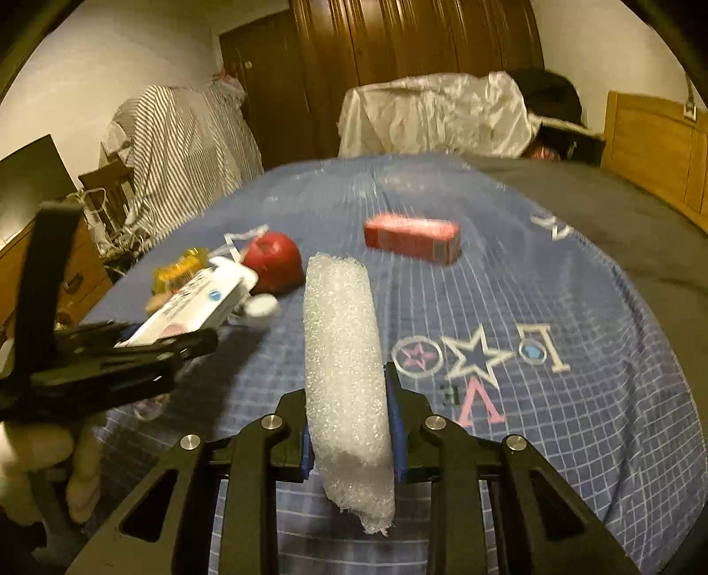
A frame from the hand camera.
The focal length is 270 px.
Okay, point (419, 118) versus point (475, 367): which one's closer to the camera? Point (475, 367) is in front.
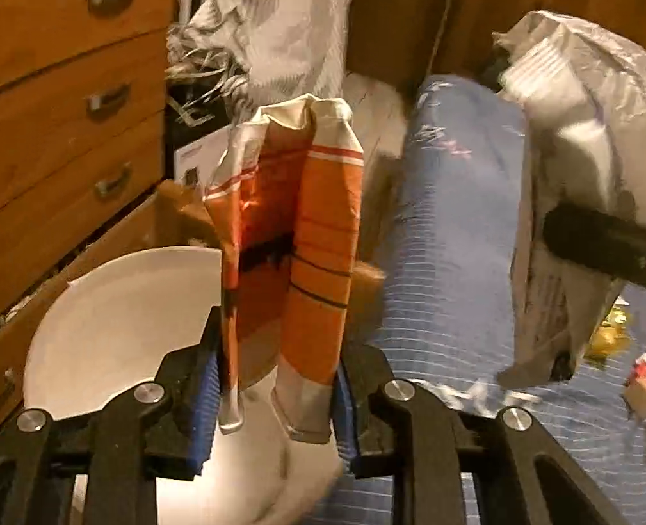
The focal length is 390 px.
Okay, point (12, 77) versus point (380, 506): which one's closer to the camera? Point (380, 506) is in front.
